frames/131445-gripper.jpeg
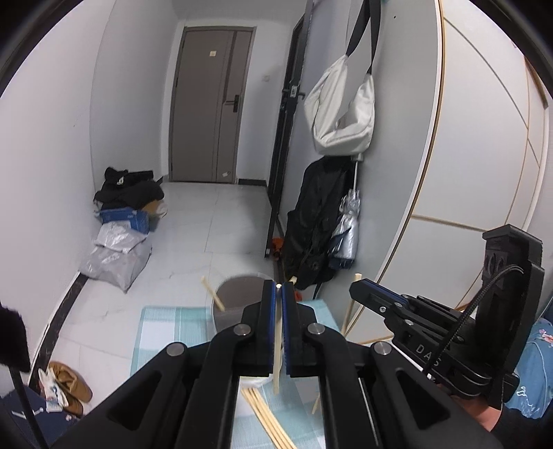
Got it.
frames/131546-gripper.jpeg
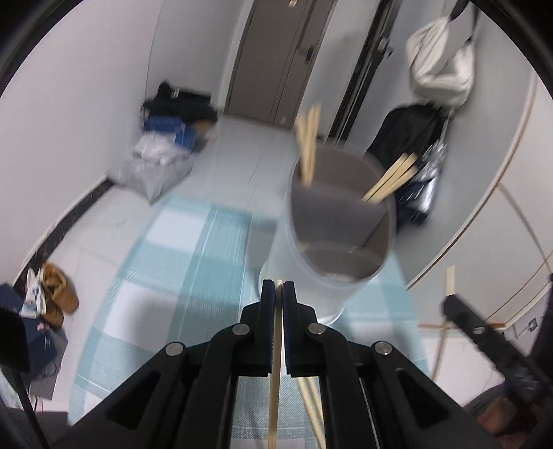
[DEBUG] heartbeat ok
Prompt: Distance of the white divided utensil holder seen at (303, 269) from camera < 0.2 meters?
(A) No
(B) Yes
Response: B

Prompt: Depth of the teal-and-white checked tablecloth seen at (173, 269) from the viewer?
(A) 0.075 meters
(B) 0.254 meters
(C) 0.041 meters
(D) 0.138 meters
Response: B

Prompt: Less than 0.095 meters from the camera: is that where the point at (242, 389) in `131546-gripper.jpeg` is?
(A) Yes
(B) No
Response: B

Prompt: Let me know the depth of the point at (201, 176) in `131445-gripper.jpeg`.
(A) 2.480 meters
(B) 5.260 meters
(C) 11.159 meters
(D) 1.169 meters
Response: A

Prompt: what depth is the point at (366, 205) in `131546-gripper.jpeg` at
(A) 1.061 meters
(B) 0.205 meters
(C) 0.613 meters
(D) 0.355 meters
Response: B

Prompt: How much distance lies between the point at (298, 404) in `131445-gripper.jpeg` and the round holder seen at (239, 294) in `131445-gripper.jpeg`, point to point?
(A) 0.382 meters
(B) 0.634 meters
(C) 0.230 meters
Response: C

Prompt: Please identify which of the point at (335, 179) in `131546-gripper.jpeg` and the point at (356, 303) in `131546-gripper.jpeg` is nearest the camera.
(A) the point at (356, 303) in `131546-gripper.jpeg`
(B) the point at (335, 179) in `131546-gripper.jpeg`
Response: B

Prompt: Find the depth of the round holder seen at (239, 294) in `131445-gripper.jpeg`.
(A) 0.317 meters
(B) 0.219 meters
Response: A

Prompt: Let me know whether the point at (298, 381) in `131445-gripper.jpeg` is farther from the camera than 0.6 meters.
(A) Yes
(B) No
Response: B

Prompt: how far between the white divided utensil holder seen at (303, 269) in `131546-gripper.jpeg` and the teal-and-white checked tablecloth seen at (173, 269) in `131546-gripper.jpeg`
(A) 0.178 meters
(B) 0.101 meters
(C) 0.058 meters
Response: A

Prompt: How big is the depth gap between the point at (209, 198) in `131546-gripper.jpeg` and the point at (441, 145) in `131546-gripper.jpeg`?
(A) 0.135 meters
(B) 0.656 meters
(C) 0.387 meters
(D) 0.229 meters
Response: B

